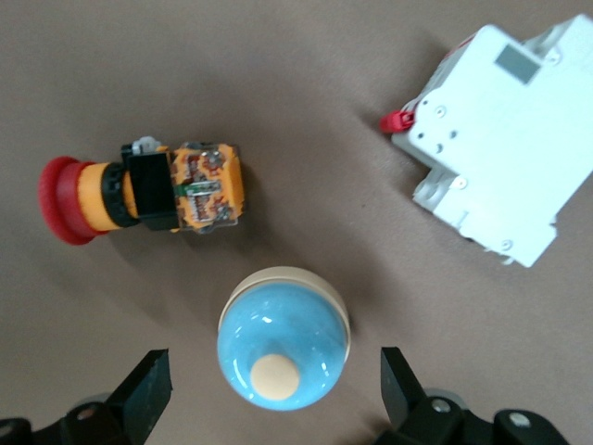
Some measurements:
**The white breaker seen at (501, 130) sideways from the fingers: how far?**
Looks like 80 mm to the right.

